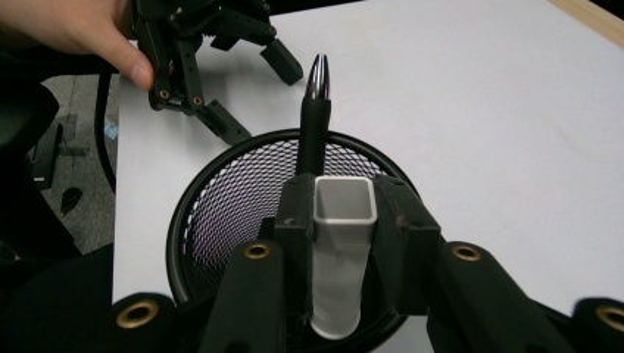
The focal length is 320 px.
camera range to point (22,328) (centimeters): 26.1
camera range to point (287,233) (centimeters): 7.2
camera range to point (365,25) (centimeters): 36.3
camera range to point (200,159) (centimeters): 25.2
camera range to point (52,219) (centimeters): 39.3
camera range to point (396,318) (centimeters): 7.7
